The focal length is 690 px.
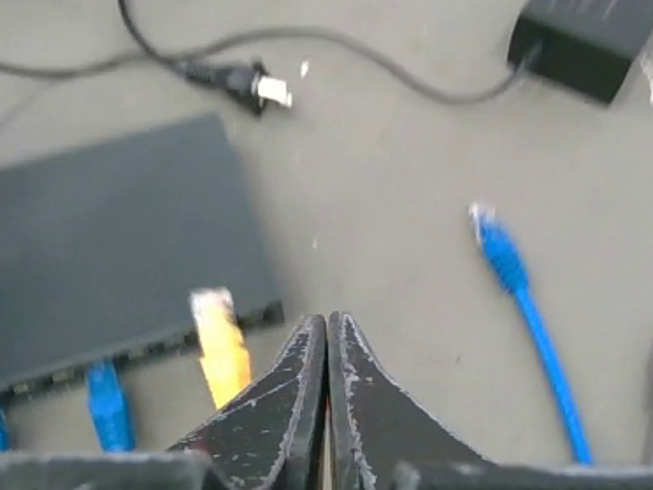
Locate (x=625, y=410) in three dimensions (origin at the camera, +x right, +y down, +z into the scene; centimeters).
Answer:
(11.7, 6.5, 26.6)

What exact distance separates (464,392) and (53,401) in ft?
0.530

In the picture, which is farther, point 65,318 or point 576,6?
point 576,6

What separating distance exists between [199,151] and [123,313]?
0.261ft

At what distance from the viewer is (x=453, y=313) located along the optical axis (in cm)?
28.8

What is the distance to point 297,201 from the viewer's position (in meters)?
0.319

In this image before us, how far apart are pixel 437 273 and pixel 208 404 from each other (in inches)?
4.35

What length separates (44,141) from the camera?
33.8 centimetres

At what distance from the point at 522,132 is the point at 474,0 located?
98 millimetres

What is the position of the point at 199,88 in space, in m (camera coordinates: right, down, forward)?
(-0.065, -0.080, 0.354)

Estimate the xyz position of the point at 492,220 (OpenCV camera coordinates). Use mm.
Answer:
(74, -11, 305)

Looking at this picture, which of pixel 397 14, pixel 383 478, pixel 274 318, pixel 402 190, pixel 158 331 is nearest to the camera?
pixel 383 478

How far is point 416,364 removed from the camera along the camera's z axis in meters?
0.277

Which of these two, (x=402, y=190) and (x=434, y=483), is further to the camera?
(x=402, y=190)

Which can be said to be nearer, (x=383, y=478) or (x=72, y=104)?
(x=383, y=478)

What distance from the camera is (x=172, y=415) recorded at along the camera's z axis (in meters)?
0.269

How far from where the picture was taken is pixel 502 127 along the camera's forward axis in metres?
0.339

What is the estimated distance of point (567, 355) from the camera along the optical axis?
278 millimetres

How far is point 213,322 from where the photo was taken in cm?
24.5

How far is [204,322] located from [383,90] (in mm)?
167

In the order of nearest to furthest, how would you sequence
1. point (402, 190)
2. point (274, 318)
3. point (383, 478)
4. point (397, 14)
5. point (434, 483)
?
point (434, 483) → point (383, 478) → point (274, 318) → point (402, 190) → point (397, 14)

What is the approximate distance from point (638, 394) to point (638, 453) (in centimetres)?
2.4

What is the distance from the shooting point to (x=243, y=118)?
34.4 centimetres
